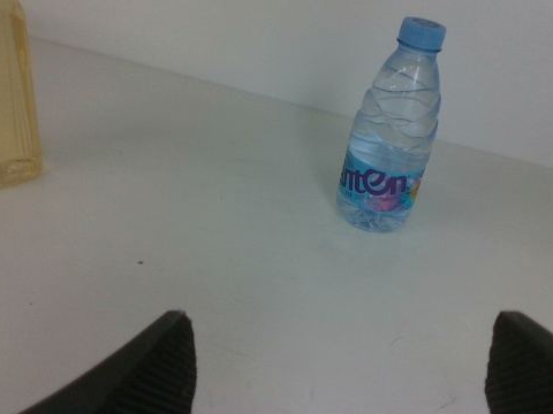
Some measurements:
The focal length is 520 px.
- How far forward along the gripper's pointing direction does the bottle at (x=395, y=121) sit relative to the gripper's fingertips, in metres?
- ~0.274 m
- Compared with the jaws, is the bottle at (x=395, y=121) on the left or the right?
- Right
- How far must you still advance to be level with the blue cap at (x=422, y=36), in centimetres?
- ~27.1 cm
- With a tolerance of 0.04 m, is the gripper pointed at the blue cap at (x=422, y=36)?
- No
